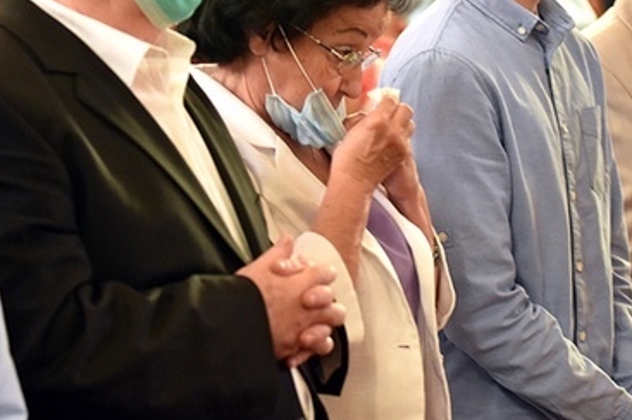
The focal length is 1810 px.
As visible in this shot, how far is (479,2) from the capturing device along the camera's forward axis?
120 inches

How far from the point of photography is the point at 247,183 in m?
2.52

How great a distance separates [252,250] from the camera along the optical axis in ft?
7.97

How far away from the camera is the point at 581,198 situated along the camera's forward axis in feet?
9.87

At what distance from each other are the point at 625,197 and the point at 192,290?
1.34 meters

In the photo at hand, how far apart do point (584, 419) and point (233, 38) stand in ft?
2.72

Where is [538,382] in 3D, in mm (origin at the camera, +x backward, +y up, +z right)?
(-2878, -275, 353)

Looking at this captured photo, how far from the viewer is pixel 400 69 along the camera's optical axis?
2998 millimetres

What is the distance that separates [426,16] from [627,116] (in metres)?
0.50

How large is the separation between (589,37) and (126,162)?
1498 mm

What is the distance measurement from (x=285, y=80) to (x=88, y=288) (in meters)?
0.65

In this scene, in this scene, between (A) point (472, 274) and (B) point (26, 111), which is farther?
(A) point (472, 274)

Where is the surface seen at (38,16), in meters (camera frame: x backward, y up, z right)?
(-2.32, 0.25, -0.36)

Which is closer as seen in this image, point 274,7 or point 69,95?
point 69,95

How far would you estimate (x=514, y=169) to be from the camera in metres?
2.93

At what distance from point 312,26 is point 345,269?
0.40m

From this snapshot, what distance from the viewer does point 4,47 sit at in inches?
89.4

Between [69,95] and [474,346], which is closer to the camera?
[69,95]

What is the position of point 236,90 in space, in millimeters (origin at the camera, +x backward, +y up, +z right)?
(-2717, 180, -119)

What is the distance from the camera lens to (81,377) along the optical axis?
2.12 metres

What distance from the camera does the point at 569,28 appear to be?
3.11m
